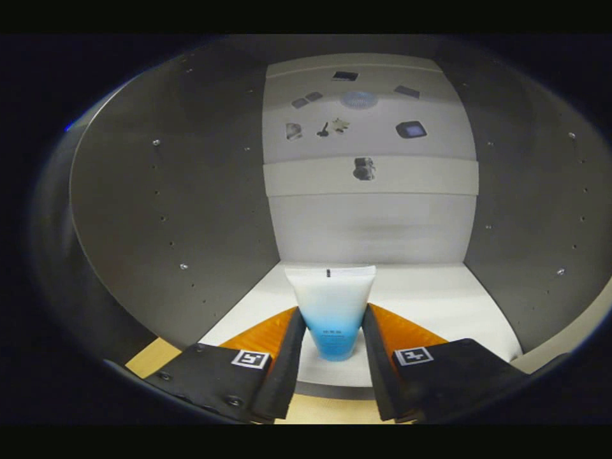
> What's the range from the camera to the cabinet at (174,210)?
Roughly 18.8 centimeters.
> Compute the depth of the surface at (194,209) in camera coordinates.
21.5 centimeters, roughly.
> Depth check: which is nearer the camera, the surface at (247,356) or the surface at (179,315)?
The surface at (247,356), I think.
